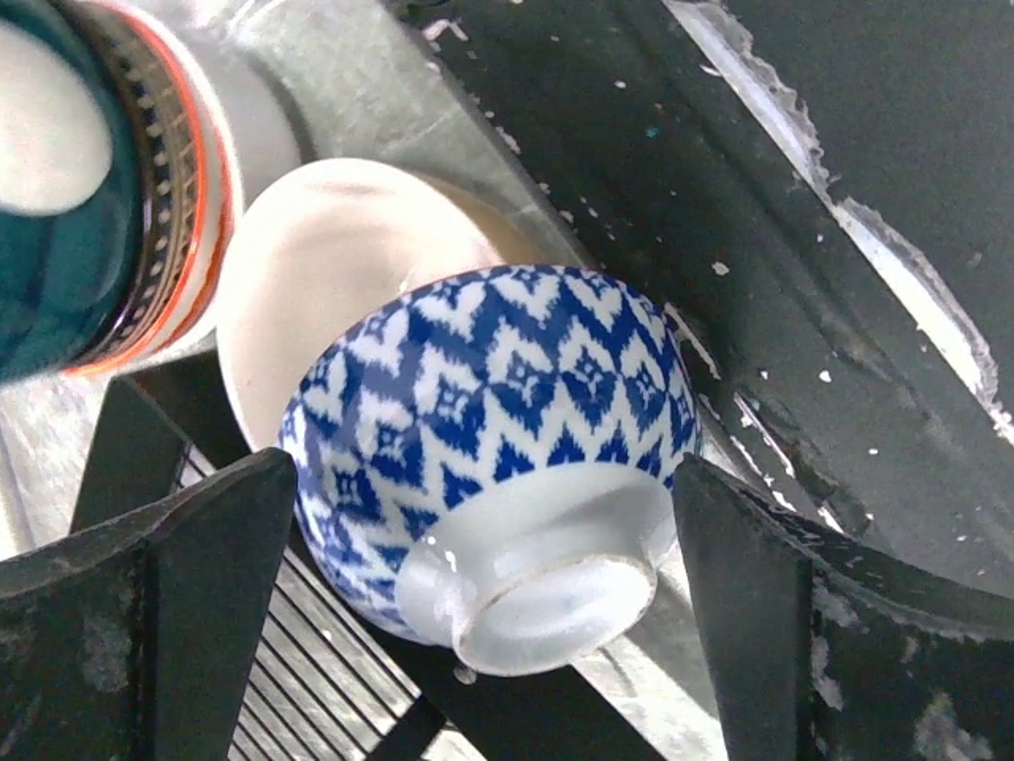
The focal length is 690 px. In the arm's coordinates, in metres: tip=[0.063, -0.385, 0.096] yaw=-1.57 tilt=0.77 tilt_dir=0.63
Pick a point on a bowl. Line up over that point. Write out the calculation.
Bowl: at (488, 424)
Where the gripper would land: (480, 465)
Offset right in the picture ~ 0.006 m
Offset up in the picture ~ 0.012 m
Picture right, in the arm's axes = (cos(yaw), sin(yaw)) = (cos(-1.57), sin(-1.57)) = (0.001, -1.000)
Picture up, in the arm's axes = (-sin(yaw), cos(yaw)) = (1.000, 0.001)
Move = offset right * picture right + offset up * picture up = 0.006 * (0.001, -1.000) + 0.012 * (1.000, 0.001) = (0.012, -0.006) m
New position = tip + move = (0.063, -0.385) + (0.012, -0.006) = (0.075, -0.391) m
Length of the move = sqrt(0.012**2 + (-0.006)**2) = 0.013 m
Lined up already (within 0.02 m)? 0.013 < 0.02, so yes
